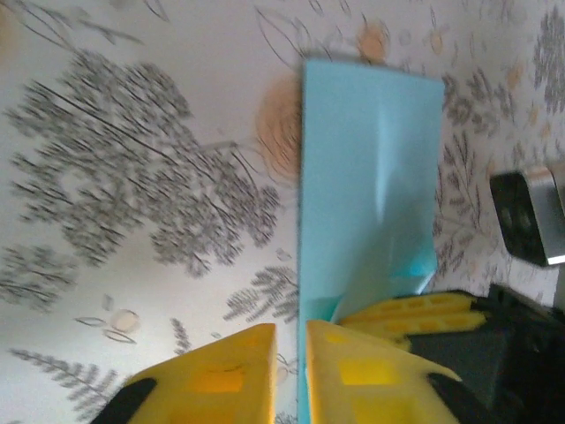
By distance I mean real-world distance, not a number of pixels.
Between the point at (x=401, y=321) and the point at (x=39, y=17), the distance is 0.16 m.
Between the point at (x=518, y=161) and the point at (x=60, y=323), the distance is 0.29 m.
Between the point at (x=84, y=223) and the point at (x=202, y=376), the distance is 0.06 m.
The distance between the camera and the point at (x=401, y=321) comes out to 0.15 m.
The depth of the point at (x=84, y=223) is 0.10 m.
